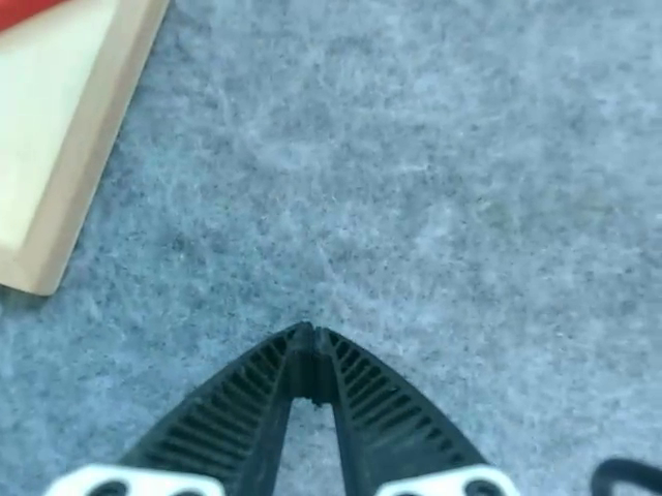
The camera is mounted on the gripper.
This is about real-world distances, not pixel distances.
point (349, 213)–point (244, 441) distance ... 7 cm
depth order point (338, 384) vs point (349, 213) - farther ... point (349, 213)
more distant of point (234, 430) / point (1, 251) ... point (1, 251)
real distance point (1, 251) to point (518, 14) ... 17 cm
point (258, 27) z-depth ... 15 cm
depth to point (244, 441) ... 9 cm
